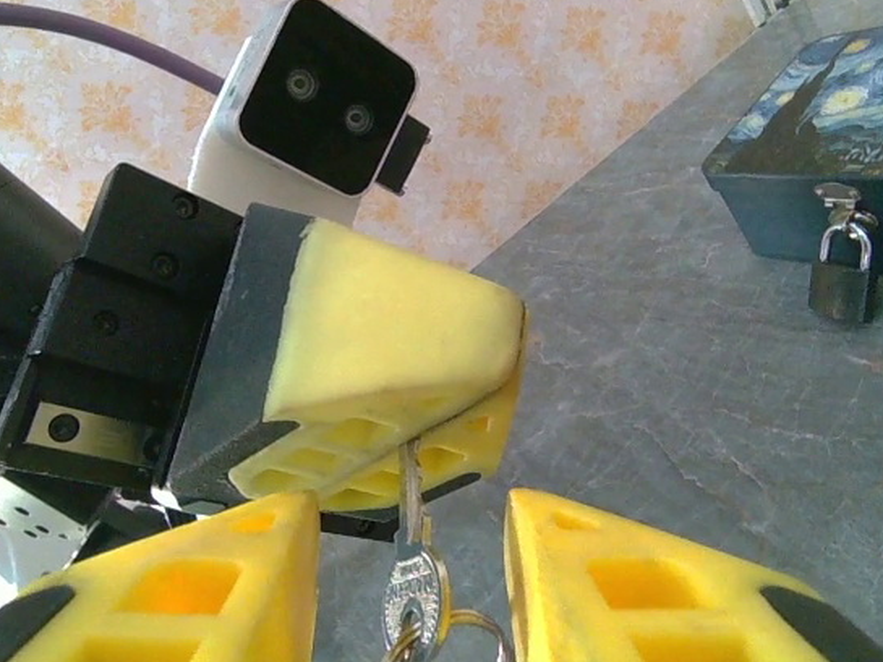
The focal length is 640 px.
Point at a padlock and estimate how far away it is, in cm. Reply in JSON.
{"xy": [843, 290], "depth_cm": 32.4}
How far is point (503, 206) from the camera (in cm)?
72.2
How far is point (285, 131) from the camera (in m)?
0.17
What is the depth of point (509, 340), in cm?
9.3
